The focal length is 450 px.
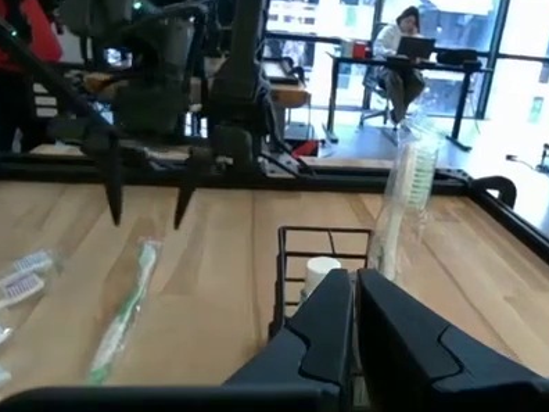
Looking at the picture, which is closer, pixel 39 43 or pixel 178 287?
pixel 178 287

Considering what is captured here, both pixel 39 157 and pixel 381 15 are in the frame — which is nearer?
pixel 39 157

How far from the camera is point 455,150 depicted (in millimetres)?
3672

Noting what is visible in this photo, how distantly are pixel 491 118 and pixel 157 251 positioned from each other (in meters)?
4.641

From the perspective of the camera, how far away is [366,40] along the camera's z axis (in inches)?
157.86

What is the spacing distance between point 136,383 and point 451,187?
1.820ft

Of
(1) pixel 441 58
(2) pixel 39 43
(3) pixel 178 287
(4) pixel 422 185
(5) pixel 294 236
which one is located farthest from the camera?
(1) pixel 441 58

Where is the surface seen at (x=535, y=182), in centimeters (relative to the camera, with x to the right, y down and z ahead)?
(191.9, -17.6, 314.8)

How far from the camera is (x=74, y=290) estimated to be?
424mm

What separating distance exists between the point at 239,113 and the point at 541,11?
15.686ft

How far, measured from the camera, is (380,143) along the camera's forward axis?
3578 mm

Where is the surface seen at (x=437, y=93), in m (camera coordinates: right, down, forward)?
(1.518, -1.048, 4.101)

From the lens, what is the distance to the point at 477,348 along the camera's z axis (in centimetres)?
6.5

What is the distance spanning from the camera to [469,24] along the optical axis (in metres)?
4.143

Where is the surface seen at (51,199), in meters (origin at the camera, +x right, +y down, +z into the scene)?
(-0.285, -0.009, 0.612)

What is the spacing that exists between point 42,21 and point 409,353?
2.015 m

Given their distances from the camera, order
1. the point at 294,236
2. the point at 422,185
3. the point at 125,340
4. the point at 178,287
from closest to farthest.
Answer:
1. the point at 422,185
2. the point at 125,340
3. the point at 178,287
4. the point at 294,236

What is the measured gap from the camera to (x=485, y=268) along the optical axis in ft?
1.601

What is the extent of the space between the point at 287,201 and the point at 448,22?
4227 millimetres

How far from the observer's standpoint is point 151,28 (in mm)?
384

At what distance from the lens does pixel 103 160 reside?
0.432 metres

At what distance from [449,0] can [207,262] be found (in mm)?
4441

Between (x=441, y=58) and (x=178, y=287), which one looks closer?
(x=178, y=287)
